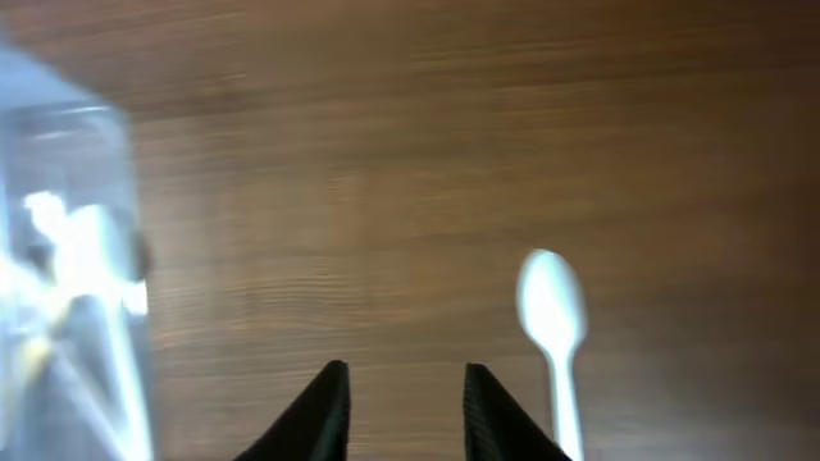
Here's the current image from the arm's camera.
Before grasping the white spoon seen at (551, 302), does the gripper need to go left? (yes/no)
no
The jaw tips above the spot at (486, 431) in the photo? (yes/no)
Yes.
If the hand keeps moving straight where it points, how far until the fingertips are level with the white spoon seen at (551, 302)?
14.5 centimetres forward.
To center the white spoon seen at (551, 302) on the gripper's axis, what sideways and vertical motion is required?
8.9 centimetres right, then 7.8 centimetres down.
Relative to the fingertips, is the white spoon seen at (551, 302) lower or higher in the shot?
Higher.
